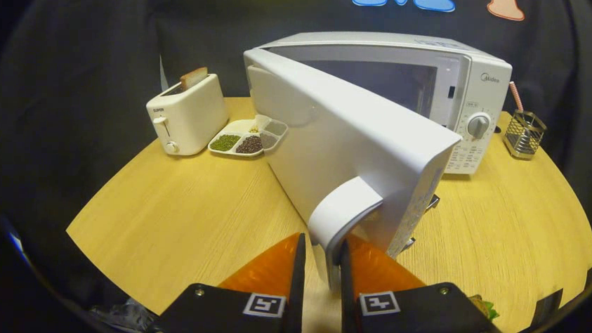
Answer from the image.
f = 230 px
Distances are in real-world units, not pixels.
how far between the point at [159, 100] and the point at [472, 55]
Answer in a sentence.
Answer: I get 60.0 centimeters.
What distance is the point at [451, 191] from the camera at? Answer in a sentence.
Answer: Its depth is about 32.7 centimeters.
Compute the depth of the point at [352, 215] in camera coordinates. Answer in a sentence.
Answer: The camera is 11.4 centimeters from the point at [352, 215].
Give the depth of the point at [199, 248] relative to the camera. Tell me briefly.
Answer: Around 32.4 centimeters.
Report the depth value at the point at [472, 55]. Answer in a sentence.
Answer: I'd estimate 20.2 centimeters.
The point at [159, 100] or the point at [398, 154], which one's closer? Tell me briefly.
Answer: Looks like the point at [398, 154].
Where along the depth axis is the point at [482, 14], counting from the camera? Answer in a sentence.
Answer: I'd estimate 38.4 centimeters.
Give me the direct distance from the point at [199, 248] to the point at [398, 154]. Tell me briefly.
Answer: Straight line: 34.4 centimeters.
